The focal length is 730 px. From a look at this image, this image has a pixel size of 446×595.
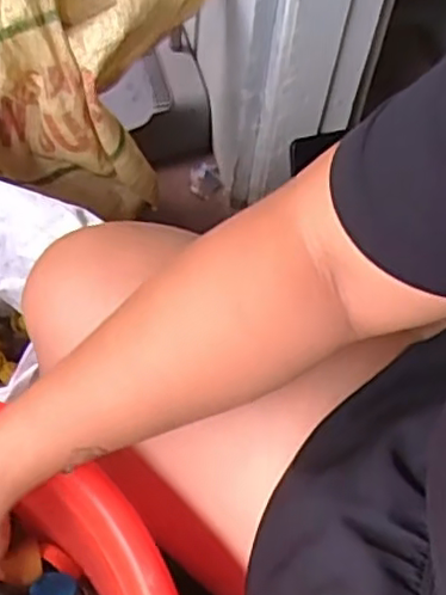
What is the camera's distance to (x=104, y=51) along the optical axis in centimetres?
68.6

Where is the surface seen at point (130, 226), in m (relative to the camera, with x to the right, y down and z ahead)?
(-0.065, -0.048, 0.506)

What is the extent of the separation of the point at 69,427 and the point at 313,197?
15.6 cm

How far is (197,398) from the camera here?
1.169ft

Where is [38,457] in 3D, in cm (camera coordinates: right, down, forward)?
(-9.3, 8.0, 35.1)

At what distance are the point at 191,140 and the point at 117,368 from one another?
730 millimetres

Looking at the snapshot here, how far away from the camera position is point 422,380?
0.412 meters

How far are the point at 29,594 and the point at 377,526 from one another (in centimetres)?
25.5

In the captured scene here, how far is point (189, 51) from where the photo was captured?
107.2 centimetres

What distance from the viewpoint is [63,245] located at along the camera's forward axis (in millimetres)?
497

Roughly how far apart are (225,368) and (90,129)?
1.565ft

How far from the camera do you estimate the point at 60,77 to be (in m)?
0.713

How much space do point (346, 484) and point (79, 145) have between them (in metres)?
0.531

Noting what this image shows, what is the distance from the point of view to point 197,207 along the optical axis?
41.64 inches

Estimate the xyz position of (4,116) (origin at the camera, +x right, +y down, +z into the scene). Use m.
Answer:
(-0.235, -0.191, 0.781)

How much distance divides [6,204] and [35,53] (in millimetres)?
147

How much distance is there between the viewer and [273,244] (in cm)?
33.5

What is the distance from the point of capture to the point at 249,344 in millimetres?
347
